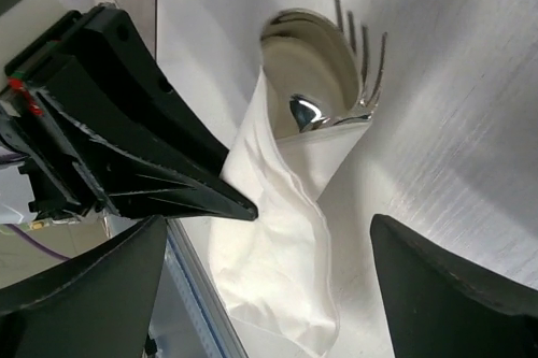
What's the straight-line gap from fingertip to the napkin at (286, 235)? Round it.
7 cm.
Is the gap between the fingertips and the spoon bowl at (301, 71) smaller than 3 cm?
No.
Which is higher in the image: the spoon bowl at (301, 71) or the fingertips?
The spoon bowl at (301, 71).
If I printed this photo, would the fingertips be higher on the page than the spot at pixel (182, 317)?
Yes.
